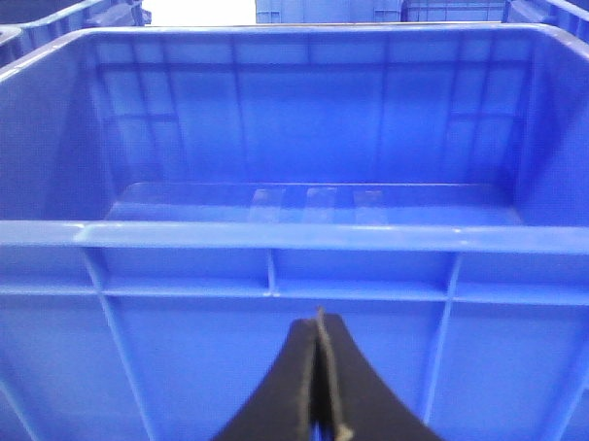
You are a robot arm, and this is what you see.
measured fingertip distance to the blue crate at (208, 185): 0.424 metres.
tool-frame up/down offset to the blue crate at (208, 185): 0.074 metres down.
